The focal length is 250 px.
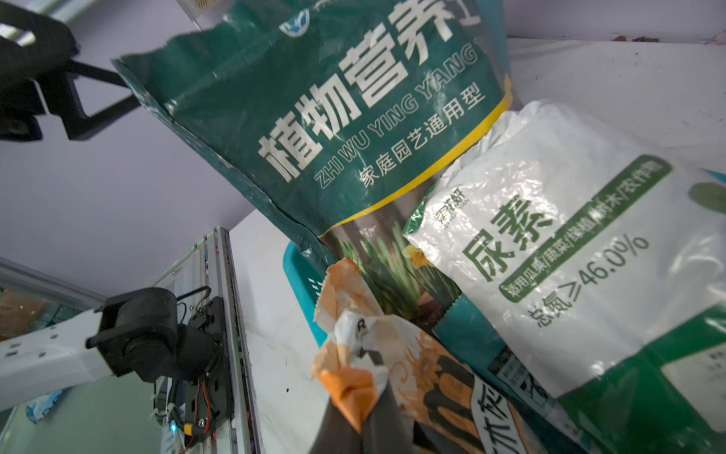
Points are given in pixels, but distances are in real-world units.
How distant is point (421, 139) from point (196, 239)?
2.111 ft

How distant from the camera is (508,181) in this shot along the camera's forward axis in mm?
137

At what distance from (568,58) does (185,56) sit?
535 millimetres

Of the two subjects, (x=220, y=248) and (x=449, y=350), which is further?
(x=220, y=248)

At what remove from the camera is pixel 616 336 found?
110 millimetres

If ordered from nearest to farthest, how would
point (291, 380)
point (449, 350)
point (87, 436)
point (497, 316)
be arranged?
point (497, 316) → point (449, 350) → point (291, 380) → point (87, 436)

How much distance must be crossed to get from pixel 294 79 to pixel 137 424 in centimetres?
53.3

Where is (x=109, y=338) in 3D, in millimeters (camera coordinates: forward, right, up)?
(279, -273, -120)

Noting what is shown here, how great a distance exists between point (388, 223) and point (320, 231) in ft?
0.172

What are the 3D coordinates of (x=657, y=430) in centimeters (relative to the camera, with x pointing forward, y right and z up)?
(9.9, 11.6, -7.6)

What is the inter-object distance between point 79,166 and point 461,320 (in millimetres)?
658

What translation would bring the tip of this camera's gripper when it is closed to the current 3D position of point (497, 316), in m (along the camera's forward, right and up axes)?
(0.046, 0.076, 0.002)

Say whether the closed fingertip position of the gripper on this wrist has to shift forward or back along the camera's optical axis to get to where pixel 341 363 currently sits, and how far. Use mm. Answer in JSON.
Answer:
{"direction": "back", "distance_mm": 19}

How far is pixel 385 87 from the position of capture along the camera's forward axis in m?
0.162

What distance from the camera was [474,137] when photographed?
15.9 centimetres

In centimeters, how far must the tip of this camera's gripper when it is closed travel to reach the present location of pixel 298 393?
26.5

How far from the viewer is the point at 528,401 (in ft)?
0.443

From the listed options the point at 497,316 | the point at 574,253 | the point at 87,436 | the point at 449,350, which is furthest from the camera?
the point at 87,436

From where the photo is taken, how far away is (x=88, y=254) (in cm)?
53.5

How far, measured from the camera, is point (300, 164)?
0.582 ft

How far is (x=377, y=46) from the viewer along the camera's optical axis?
0.154 metres

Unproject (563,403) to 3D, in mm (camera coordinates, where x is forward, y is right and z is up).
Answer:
(120, 97, -80)

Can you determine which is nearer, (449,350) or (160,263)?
(449,350)

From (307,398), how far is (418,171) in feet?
0.911

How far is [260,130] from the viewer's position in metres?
0.163

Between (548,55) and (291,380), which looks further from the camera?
(548,55)

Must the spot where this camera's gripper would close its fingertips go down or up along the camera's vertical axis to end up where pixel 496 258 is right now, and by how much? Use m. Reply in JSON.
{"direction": "up", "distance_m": 0.032}
